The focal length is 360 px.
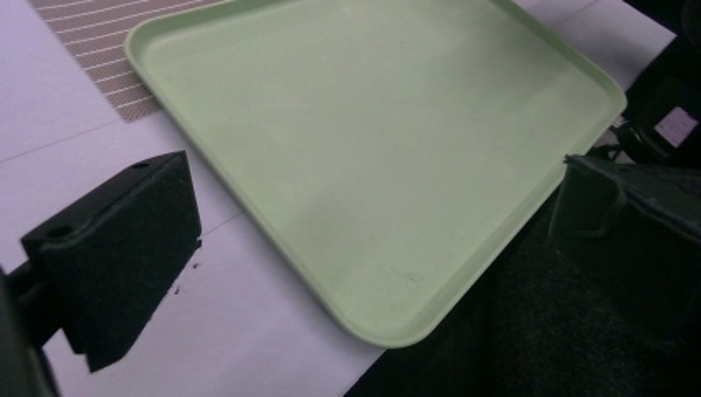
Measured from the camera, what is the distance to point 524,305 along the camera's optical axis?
9.78 inches

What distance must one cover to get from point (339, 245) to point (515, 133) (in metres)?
0.188

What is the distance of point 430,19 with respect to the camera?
13.84 inches

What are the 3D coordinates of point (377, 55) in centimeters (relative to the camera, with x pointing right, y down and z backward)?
(2.3, -12.1, -30.2)

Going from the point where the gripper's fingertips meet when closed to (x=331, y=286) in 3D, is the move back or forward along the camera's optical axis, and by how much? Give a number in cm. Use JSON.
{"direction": "forward", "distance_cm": 8.3}

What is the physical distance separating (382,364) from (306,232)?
0.087 m

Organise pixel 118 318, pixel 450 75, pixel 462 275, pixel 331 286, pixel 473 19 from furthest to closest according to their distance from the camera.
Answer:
pixel 473 19
pixel 450 75
pixel 462 275
pixel 331 286
pixel 118 318

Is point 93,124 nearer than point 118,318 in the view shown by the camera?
No

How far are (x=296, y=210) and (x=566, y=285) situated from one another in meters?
0.190

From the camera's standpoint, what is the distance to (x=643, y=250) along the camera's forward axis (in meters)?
0.062

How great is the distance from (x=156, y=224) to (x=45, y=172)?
166 mm

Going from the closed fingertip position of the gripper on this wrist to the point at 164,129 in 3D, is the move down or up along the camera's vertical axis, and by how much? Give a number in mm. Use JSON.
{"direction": "up", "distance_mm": 37}

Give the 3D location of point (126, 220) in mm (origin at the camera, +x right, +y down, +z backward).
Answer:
(-40, 4, -64)

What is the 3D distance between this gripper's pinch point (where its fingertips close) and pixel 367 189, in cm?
12.2

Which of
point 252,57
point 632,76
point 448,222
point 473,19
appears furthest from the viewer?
point 632,76

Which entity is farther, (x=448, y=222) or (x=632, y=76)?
(x=632, y=76)

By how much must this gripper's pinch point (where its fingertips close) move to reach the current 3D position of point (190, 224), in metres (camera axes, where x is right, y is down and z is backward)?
(-0.042, 0.011, 0.024)

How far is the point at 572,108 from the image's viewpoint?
0.336 metres

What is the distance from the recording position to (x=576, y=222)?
78 millimetres

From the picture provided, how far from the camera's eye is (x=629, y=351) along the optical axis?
0.206 m

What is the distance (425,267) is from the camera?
211 millimetres

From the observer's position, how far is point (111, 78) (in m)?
0.226

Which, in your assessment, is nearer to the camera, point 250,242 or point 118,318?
point 118,318

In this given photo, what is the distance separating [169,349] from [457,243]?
16.7 cm

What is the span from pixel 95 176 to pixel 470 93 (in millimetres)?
279

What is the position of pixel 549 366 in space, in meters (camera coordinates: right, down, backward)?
(0.124, 0.105, -0.223)

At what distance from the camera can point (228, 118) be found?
231 mm
